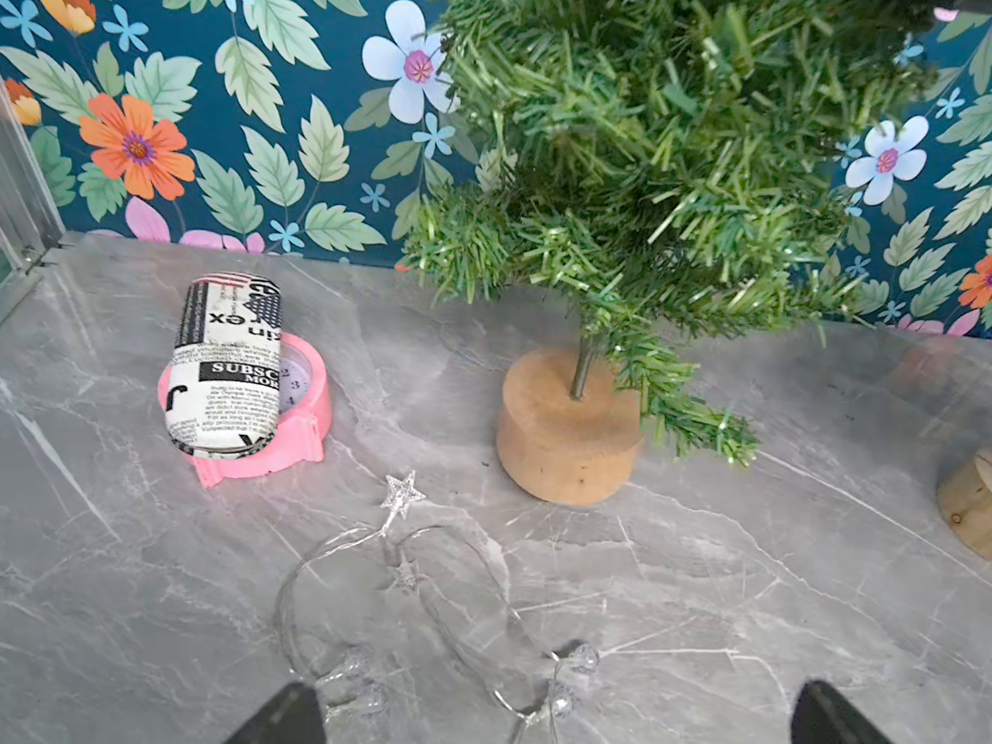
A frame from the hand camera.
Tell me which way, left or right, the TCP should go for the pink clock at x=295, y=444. left
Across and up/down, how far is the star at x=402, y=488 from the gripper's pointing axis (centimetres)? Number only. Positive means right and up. (-11.4, -12.9)
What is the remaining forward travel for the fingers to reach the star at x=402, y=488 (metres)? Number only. 0.246
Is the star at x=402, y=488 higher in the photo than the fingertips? yes
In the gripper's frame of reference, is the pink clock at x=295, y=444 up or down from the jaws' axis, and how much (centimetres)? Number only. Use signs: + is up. -10.7
